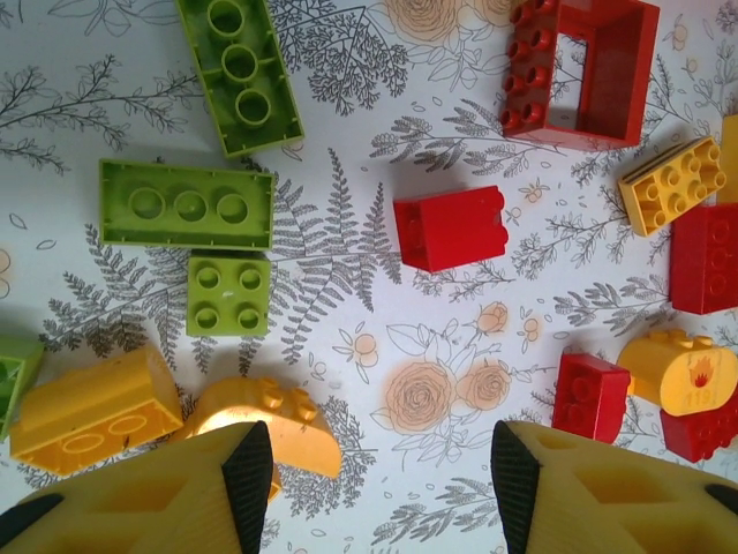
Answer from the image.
[request] Which of the red block near (450, 226) or the orange rounded brick near (277, 421) could be slid left, as the camera sees it, without getting any closer to the other?
[reply] the orange rounded brick
[request] If the red block near (450, 226) shifted slightly left in the frame, would the horizontal distance between the red block near (450, 226) and the orange rounded brick near (277, 421) shrink?
[reply] yes
[request] Sharing only one half of the picture, right or left, which half would mostly leave out the green plate near (186, 206)?
[reply] right
